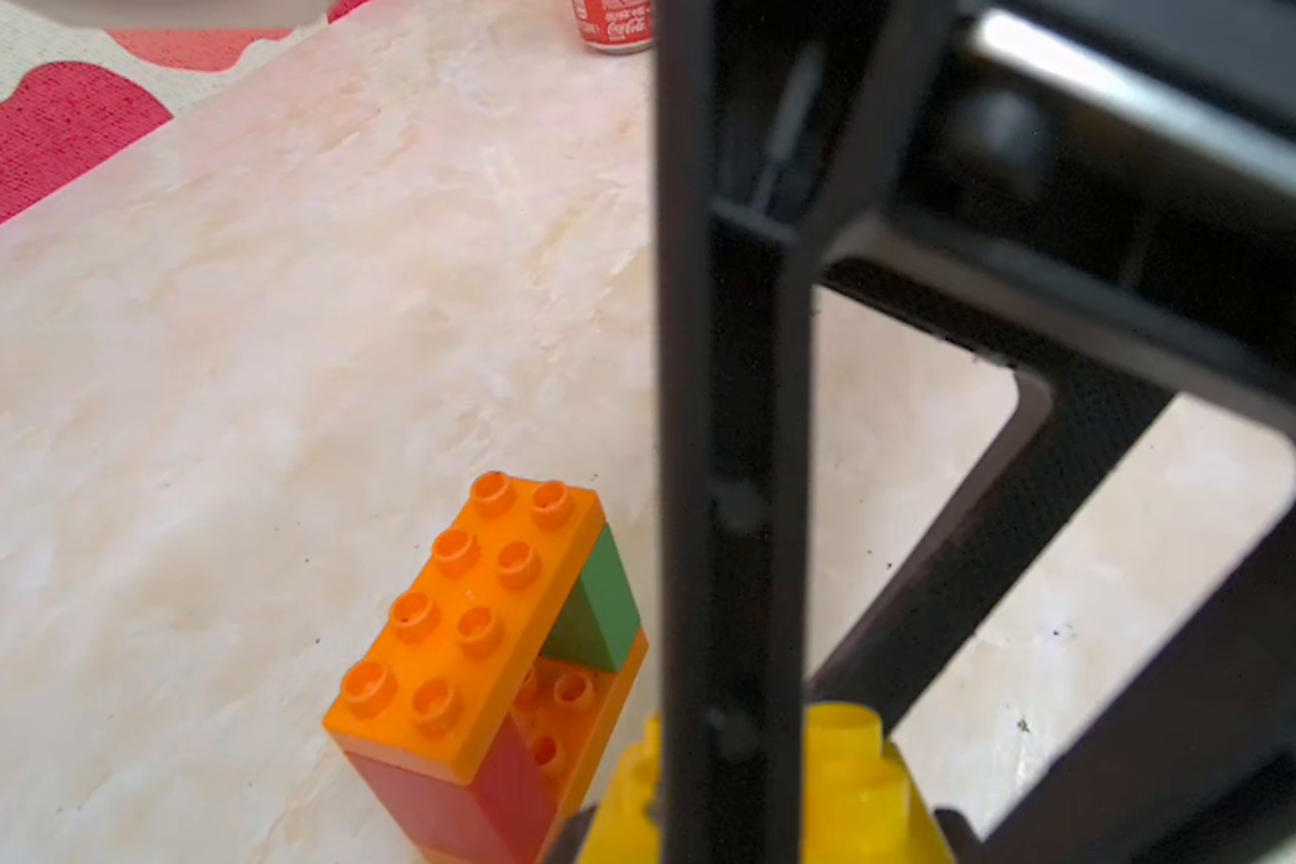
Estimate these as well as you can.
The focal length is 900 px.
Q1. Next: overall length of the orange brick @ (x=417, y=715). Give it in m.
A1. The true length of the orange brick @ (x=417, y=715), not its pixel size, is 0.064m.

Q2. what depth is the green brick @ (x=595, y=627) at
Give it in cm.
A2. Looking through the camera, the green brick @ (x=595, y=627) is about 21.8cm away.

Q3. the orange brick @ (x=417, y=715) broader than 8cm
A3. No

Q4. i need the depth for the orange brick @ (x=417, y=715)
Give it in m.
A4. The orange brick @ (x=417, y=715) is at a depth of 0.171m.

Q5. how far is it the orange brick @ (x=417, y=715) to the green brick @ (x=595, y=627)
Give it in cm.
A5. The distance separating the orange brick @ (x=417, y=715) and the green brick @ (x=595, y=627) is roughly 5.3cm.

